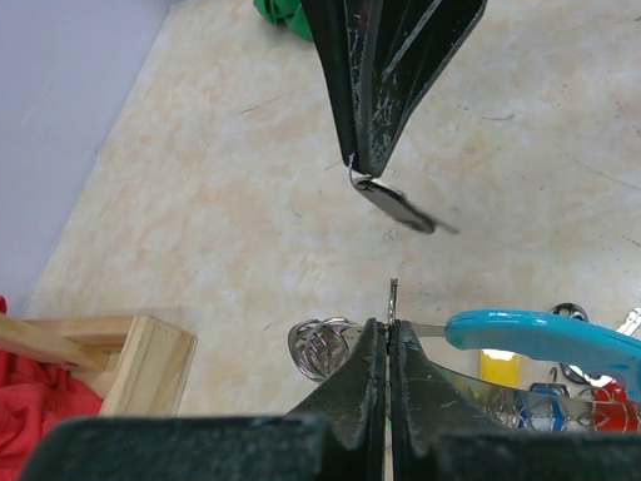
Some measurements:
Give the straight-line distance between the yellow tag near (x=497, y=363) and the tool tip.
A) 22 centimeters
B) 16 centimeters
C) 11 centimeters
B) 16 centimeters
